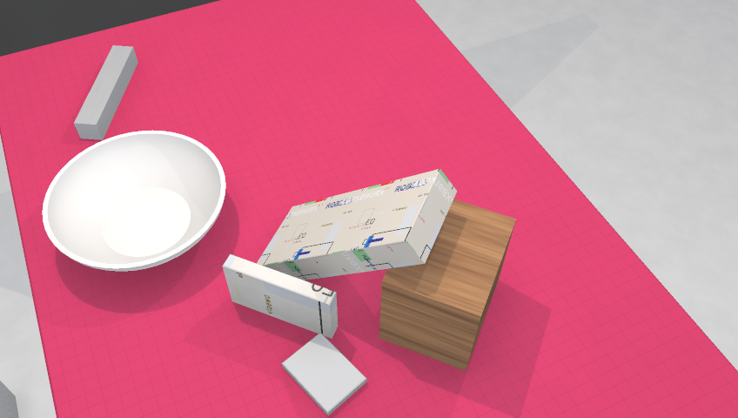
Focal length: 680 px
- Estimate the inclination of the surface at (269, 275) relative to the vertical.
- 90 degrees.
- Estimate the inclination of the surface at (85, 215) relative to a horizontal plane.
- 40 degrees.
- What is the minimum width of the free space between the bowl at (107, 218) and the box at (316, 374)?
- 5 inches.
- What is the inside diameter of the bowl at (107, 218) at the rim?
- 6 inches.
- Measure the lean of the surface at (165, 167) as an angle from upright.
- 48 degrees.
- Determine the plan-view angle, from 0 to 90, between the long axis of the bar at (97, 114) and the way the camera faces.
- 4 degrees.
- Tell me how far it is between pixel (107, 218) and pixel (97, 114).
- 5 inches.
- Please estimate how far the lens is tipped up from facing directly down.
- 38 degrees.
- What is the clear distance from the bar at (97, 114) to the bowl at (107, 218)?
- 2 inches.
